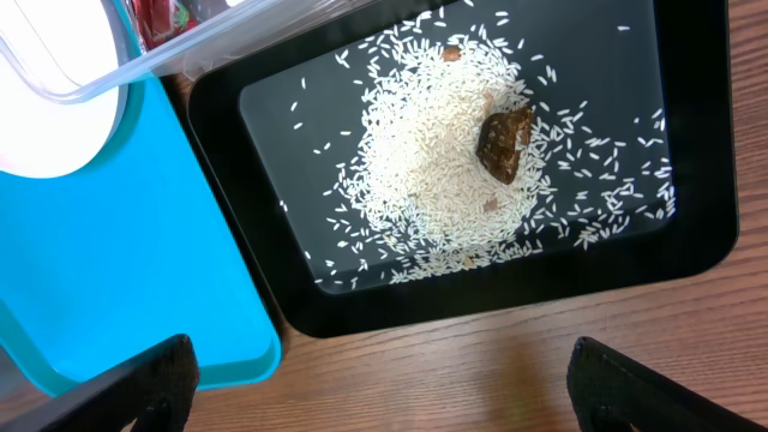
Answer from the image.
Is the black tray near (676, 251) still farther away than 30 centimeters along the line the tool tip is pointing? No.
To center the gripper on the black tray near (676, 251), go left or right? Right.
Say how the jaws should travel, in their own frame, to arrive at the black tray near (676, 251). Right by 17.8 centimeters; down by 4.6 centimeters; forward by 13.2 centimeters.
